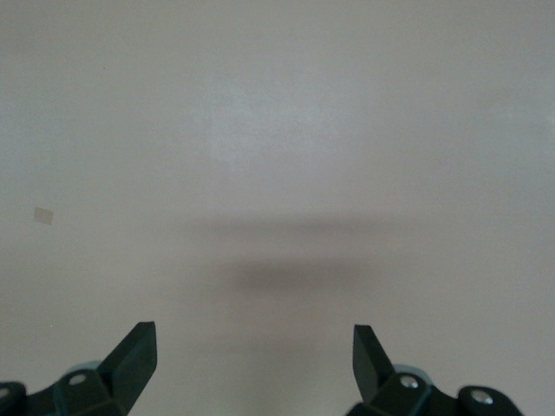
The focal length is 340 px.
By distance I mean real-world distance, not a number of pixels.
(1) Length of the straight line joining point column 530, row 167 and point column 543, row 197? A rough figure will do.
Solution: ~0.06 m
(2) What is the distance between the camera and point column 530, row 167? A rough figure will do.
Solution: ~0.55 m
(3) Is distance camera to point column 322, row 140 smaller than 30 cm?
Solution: no
